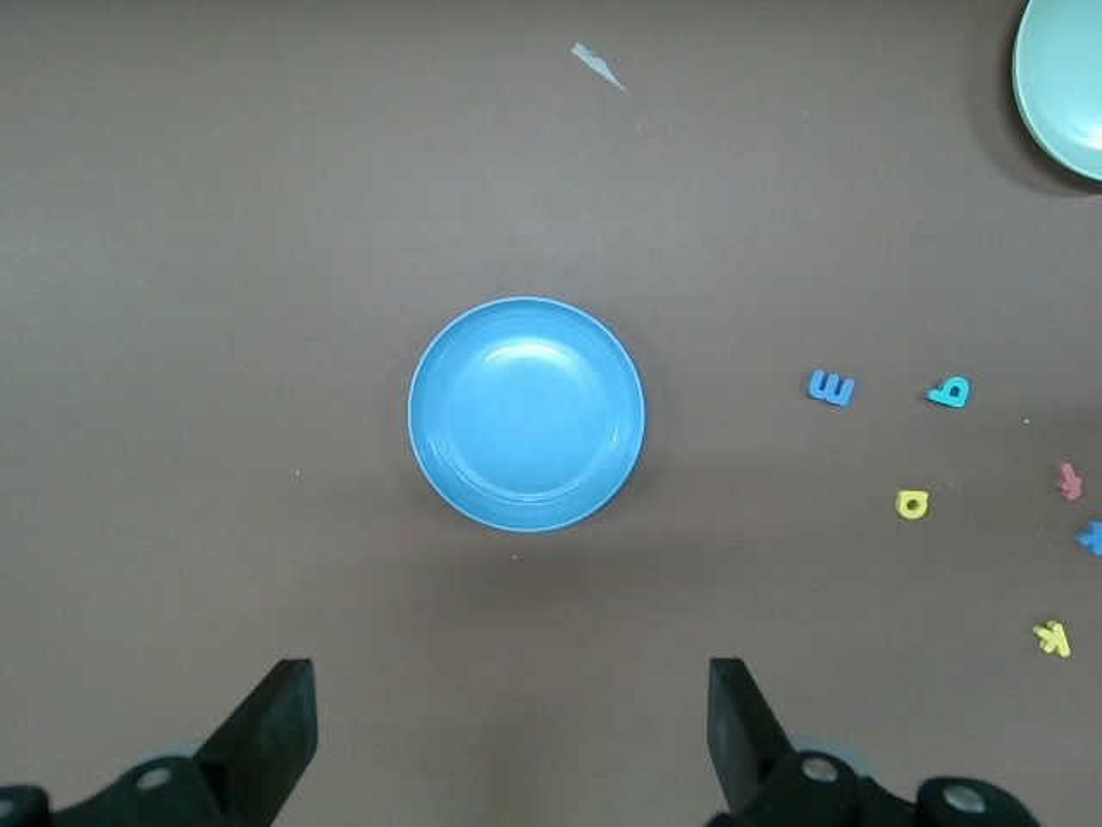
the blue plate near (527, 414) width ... 20 centimeters
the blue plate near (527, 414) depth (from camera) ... 57 centimeters
